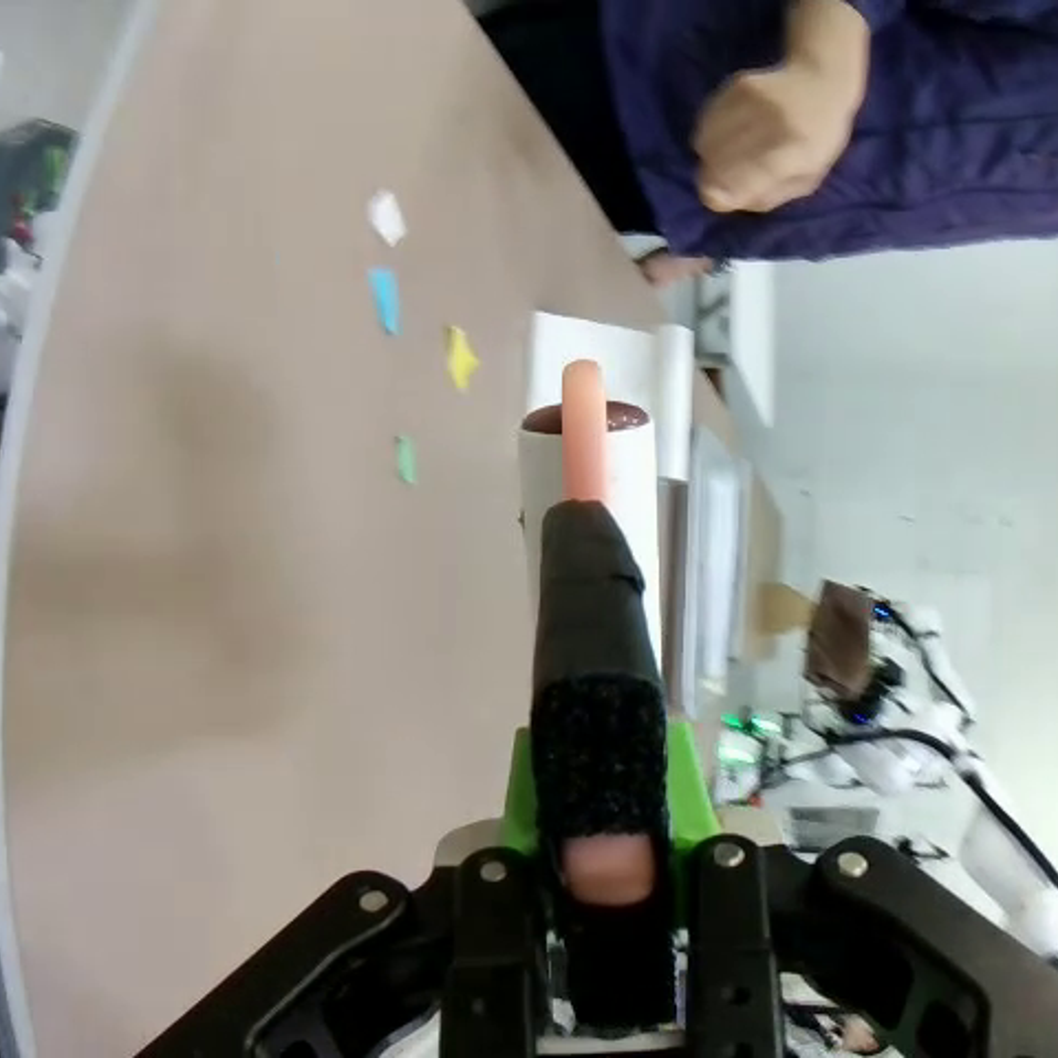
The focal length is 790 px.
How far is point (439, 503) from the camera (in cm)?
40.9
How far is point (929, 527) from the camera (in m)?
3.819
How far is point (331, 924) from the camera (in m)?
0.093
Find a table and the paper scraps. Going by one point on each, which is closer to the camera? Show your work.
Table: pixel (179, 574), depth ≈ 24.2 cm
Paper scraps: pixel (461, 355), depth ≈ 42.3 cm
Depths: 24.2 < 42.3
Closer to the camera: table
